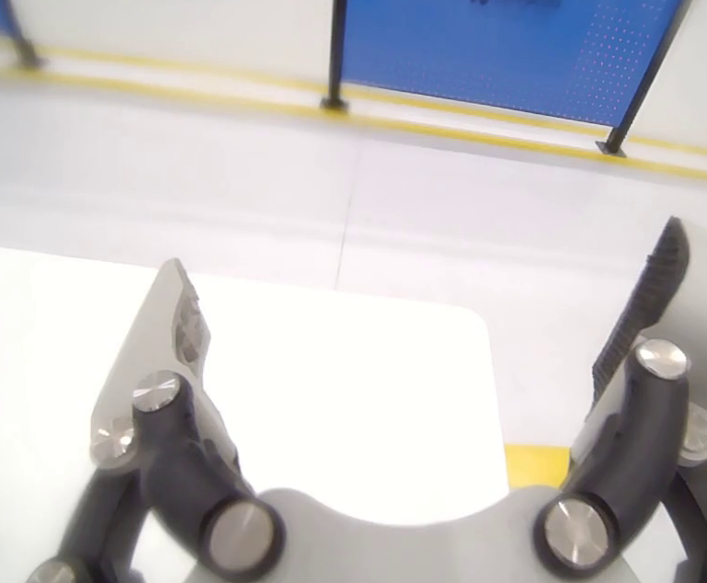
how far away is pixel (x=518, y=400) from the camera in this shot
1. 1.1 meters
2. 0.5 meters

1.

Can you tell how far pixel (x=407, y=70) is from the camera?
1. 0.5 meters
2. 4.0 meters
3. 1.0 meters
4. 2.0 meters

4.

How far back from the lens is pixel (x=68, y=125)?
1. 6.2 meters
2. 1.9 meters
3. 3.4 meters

2.

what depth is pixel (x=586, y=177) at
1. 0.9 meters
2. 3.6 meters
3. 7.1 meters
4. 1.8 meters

4.

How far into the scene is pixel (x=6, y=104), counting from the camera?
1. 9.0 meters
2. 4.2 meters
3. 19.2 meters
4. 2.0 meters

4.

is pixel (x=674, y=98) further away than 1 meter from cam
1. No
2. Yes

2.

